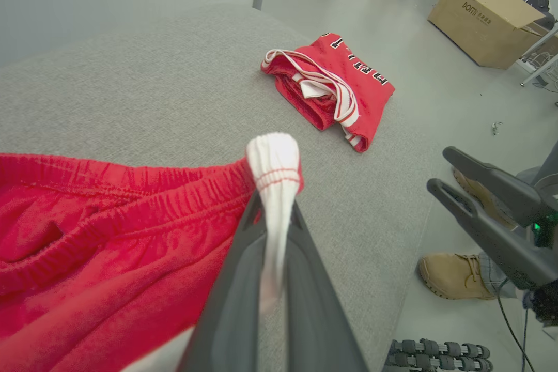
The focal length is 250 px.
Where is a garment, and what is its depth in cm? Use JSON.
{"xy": [335, 88], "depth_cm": 30.3}
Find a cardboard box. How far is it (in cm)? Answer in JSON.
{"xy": [484, 25], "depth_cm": 150.1}
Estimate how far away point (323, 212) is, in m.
0.253
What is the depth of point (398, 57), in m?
1.419
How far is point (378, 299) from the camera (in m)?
0.235
